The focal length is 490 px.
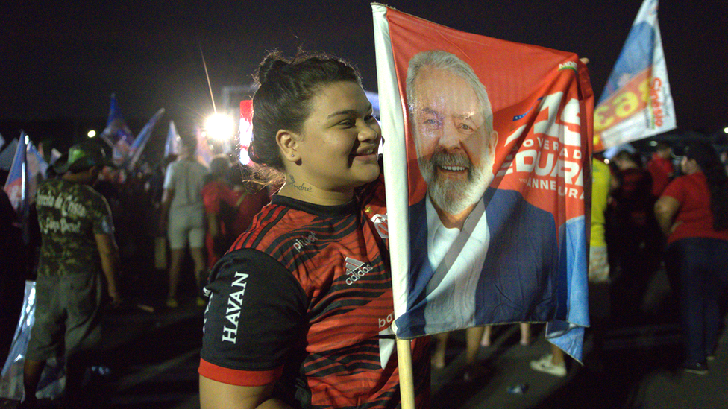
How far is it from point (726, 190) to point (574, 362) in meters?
2.09

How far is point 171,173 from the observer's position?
6.47m

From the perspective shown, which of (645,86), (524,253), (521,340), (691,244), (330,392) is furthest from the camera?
(521,340)

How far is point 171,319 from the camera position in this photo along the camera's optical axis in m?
6.30

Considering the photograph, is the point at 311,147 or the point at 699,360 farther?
the point at 699,360

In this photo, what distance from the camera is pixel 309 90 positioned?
4.97 ft

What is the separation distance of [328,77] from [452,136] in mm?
434

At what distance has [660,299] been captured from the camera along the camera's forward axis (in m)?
7.10

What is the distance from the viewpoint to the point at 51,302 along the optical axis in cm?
386

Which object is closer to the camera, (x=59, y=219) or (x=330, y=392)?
(x=330, y=392)

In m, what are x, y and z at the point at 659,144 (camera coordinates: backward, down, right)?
(-8.36, -1.02, 5.00)

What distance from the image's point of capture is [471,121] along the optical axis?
162 centimetres

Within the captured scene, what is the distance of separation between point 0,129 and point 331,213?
41.8 metres

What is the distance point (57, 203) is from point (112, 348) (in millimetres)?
2132

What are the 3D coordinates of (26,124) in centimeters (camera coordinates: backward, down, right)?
(-3922, -635, -2685)

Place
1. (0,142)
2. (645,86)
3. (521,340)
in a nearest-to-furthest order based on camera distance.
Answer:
(645,86)
(521,340)
(0,142)

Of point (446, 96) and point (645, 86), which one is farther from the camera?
point (645, 86)

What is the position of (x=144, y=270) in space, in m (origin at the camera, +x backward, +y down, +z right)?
(-9.32, 1.24, -4.15)

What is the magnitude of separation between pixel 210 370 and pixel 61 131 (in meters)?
47.6

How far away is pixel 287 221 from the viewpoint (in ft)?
4.81

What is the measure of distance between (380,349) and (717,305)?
459cm

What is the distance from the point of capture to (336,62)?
1621 millimetres

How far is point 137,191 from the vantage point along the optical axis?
10523 millimetres
